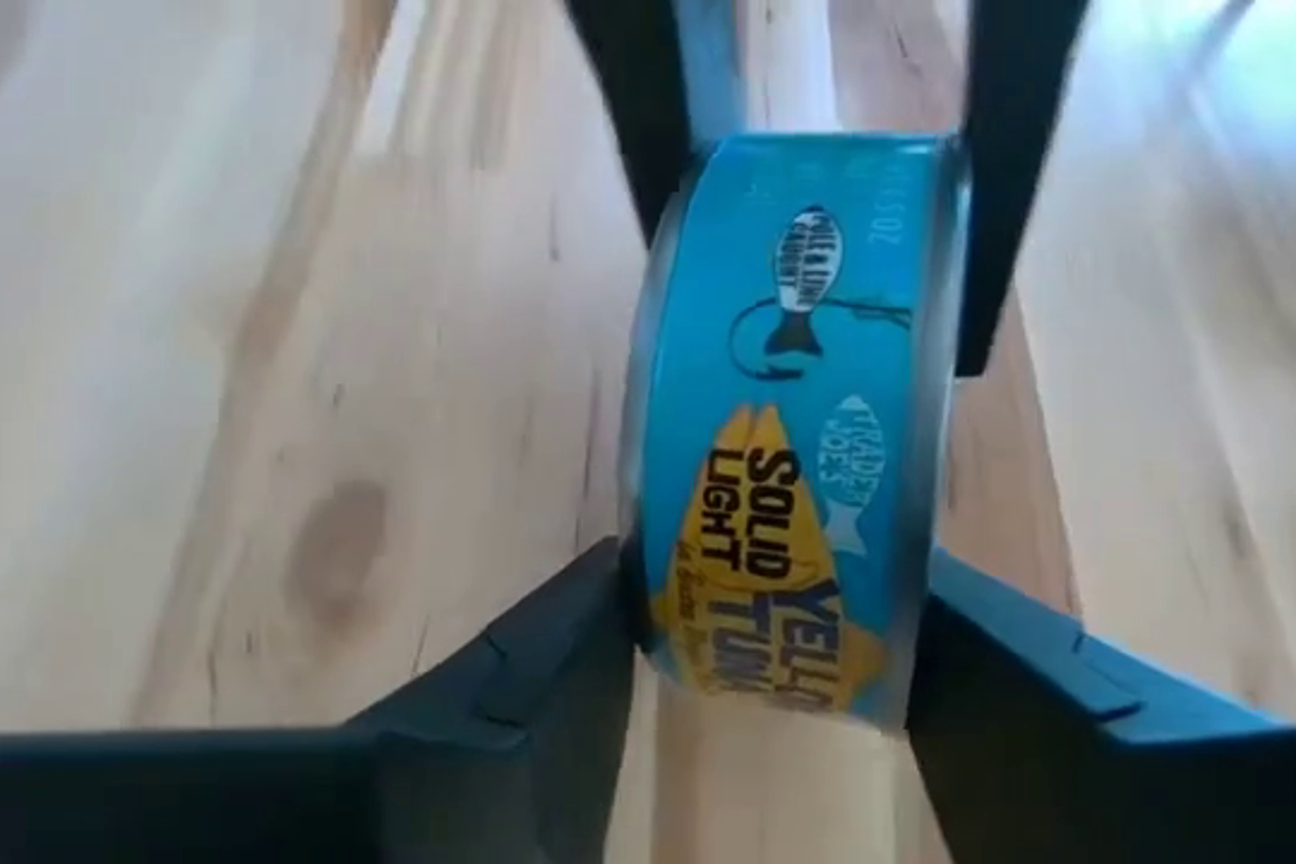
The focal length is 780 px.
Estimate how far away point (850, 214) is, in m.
0.09
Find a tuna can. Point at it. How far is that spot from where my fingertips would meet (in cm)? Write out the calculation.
Where the fingertips would meet: pixel (771, 568), depth ~ 10.9 cm
Tuna can: pixel (793, 339), depth ~ 8.2 cm
Forward = object depth - fingertip depth = 8.2 - 10.9 = -2.7 cm
Right of the fingertips ~ 0.0 cm
Down from the fingertips ~ -2.8 cm
Straight-line distance = sqrt(forward**2 + right**2 + down**2) = sqrt((-2.7)**2 + 0.0**2 + (-2.8)**2) = 3.9 cm
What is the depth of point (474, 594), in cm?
15.4
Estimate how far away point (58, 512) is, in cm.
15.4
